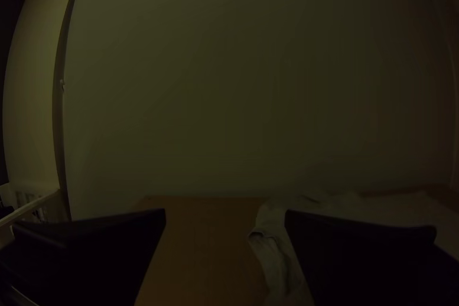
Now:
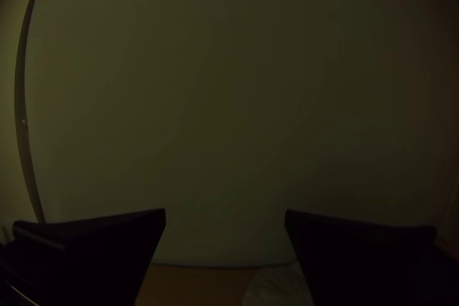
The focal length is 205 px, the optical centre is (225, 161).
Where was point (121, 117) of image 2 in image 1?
[157, 55]
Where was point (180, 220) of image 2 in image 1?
[199, 138]
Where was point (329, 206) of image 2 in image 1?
[329, 130]
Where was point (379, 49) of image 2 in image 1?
[353, 11]
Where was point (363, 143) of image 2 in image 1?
[349, 78]
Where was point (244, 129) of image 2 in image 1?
[251, 60]
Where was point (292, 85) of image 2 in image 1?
[284, 32]
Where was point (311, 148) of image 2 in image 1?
[305, 77]
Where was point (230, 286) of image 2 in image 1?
[245, 201]
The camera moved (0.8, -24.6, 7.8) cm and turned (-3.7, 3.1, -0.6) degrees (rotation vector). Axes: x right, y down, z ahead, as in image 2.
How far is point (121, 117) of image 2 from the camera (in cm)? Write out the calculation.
Same point in image 1: (157, 55)
Lens distortion: too large to triangulate
Estimated depth ≈ 40.5 cm
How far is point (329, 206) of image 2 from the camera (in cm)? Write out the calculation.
Same point in image 1: (329, 130)
Lens distortion: too large to triangulate
Estimated depth ≈ 48.7 cm
